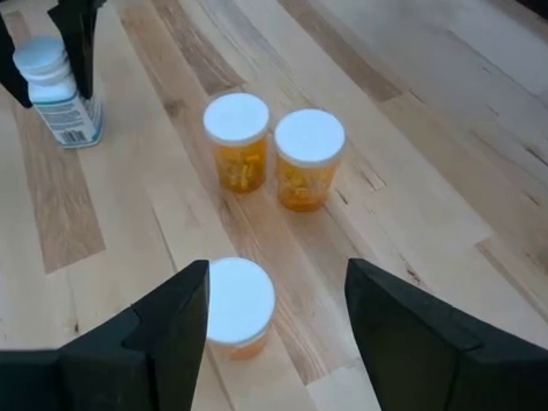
> With a tolerance of 26 mm, is the gripper pointed at the white cap at [242, 290]?
No.
> Vertically, in the tool's frame, how far is it from the tool tip's line to the white bottle (mm)?
23 mm up.
> Align with the white bottle: left or right?
Left.
> Ignoring left-right and up-down, how far ahead of the fingers along the gripper's pointing direction is the white bottle (mm)?
221 mm.
